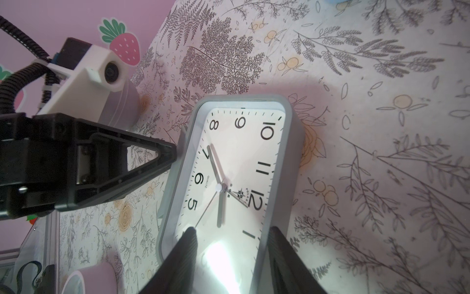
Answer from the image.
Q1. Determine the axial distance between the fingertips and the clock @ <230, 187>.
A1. about 4.5 cm

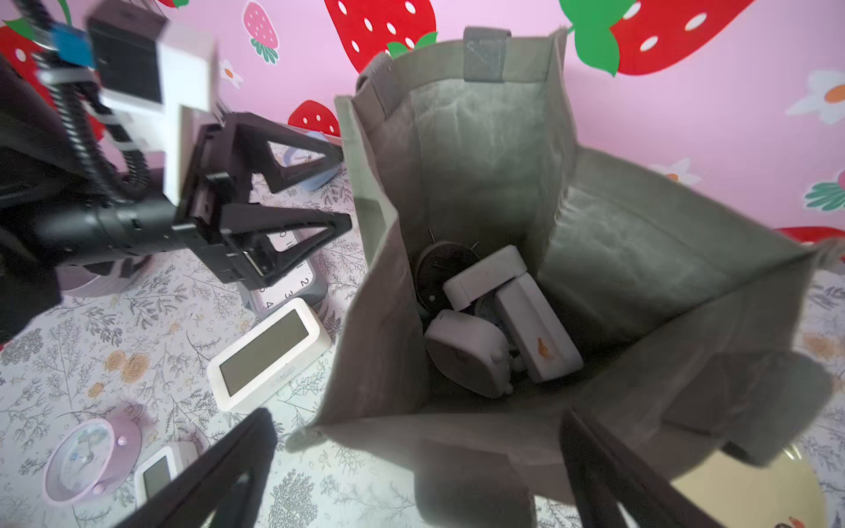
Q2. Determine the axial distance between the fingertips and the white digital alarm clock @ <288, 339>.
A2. about 23.1 cm

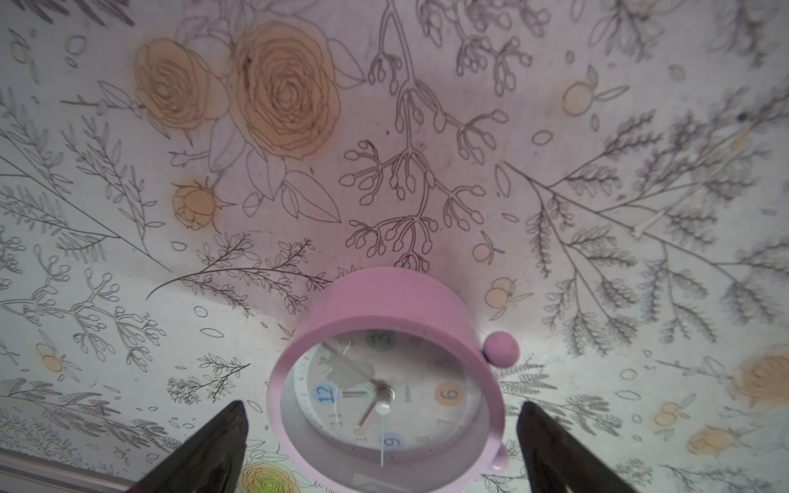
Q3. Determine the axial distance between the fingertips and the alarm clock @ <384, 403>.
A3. about 0.8 cm

